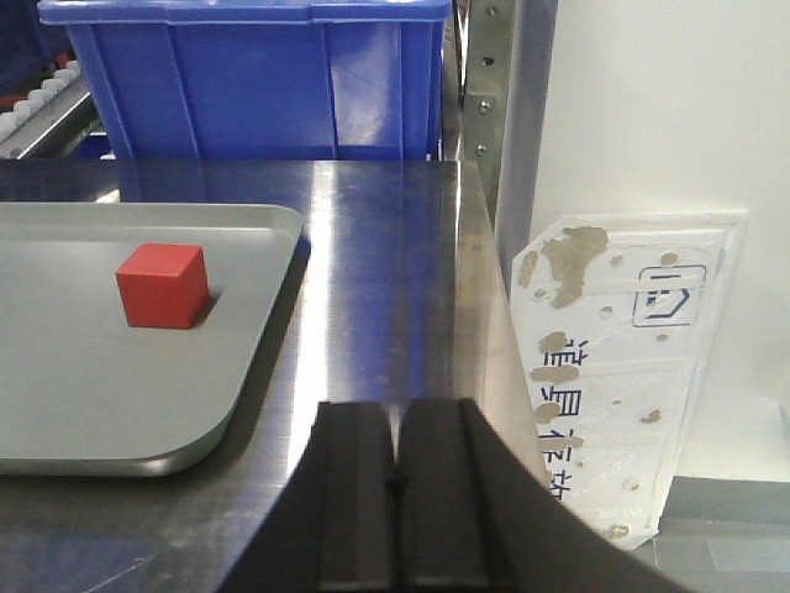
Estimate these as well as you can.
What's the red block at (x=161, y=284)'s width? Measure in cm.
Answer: around 4.6 cm
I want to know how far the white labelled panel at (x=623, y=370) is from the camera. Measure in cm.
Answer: around 92.0 cm
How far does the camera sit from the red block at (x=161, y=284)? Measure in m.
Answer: around 0.316 m
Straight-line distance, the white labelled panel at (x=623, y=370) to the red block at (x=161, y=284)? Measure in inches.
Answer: around 30.5 in
